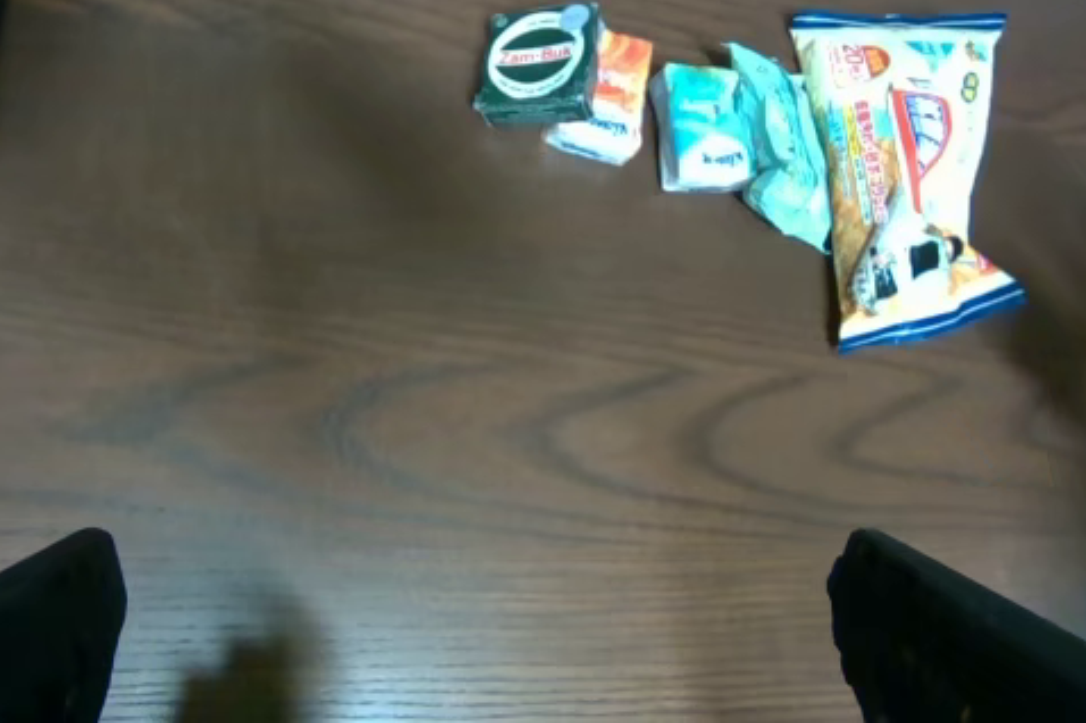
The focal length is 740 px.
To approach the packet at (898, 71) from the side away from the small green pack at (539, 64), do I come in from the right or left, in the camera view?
right
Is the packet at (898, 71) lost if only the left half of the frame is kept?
yes
